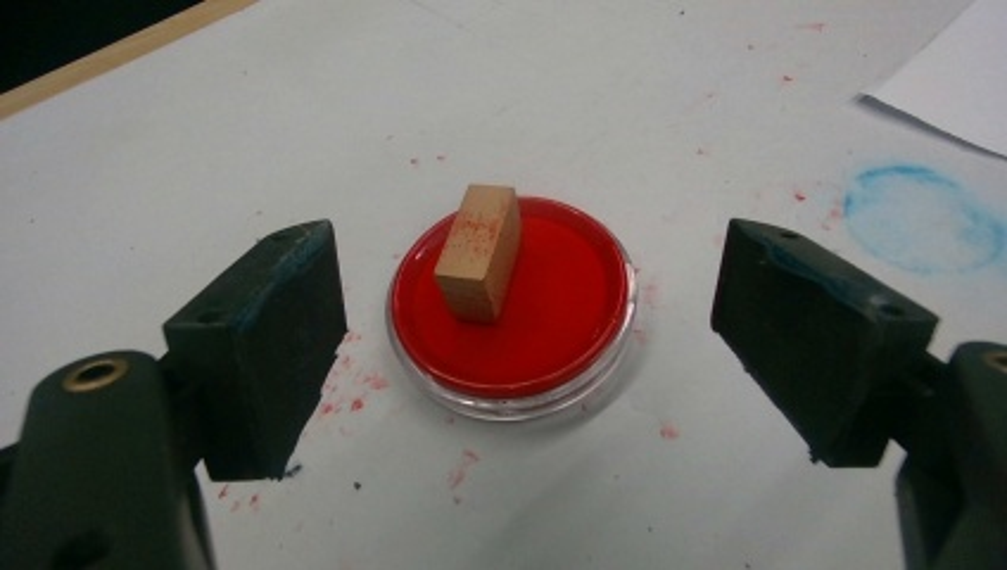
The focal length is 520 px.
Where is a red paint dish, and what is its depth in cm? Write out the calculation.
Position in the image: (511, 369)
Opposite edges: (392, 342), (633, 280)
Size in the image = √((633 − 392)² + (342 − 280)²) = 249 px
Real size ≈ 7.7 cm
Depth = focal length × real size ÷ size in the image = 520 × 7.7 ÷ 249 = 16.1 cm
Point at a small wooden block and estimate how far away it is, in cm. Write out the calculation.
Position in the image: (473, 267)
Opposite edges: (460, 319), (496, 186)
Size in the image = √((496 − 460)² + (319 − 186)²) = 138 px
Real size ≈ 4.1 cm
Depth = focal length × real size ÷ size in the image = 520 × 4.1 ÷ 138 = 15.4 cm
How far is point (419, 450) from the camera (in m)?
0.152
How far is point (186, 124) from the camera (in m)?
0.274
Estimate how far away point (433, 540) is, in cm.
13.7
